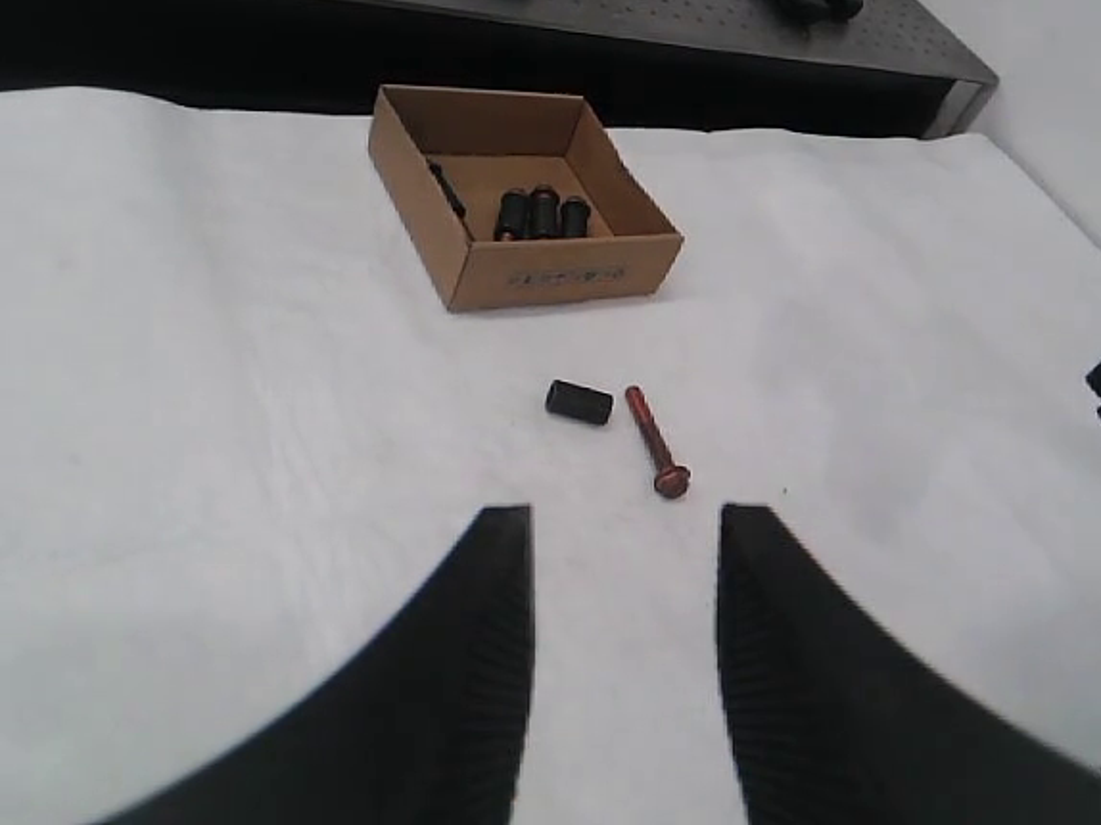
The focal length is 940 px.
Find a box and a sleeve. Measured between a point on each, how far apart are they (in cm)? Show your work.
Box: pixel (568, 269), depth ≈ 54.2 cm
Sleeve: pixel (580, 403), depth ≈ 49.6 cm
Difference in the image plane ≈ 7.4 cm
Depth difference = 54.2 - 49.6 = 4.6 cm
Distance = √(difference in the image plane² + depth difference²) = √(7.4² + 4.6²) = 8.7 cm
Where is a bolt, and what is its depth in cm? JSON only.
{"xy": [651, 440], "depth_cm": 50.3}
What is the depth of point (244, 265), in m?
0.493
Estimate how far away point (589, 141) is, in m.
0.640
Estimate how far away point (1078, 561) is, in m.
0.571
